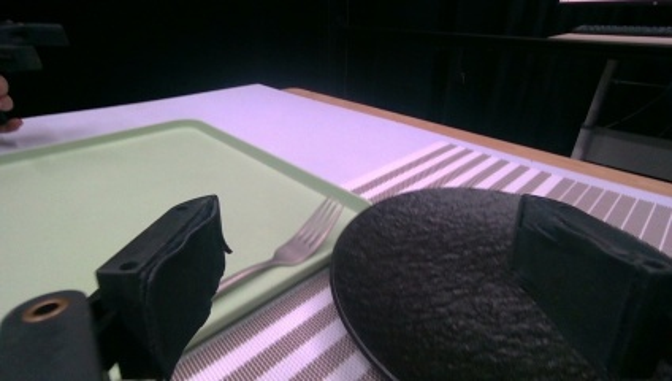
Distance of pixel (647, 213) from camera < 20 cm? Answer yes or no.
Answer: no
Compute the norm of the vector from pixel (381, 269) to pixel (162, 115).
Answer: 50.2 cm
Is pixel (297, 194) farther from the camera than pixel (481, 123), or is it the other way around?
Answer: pixel (481, 123)
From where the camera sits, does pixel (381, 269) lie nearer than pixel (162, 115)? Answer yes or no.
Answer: yes
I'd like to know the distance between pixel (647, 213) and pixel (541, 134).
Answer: 191.9 cm
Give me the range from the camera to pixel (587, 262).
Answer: 6.9 cm
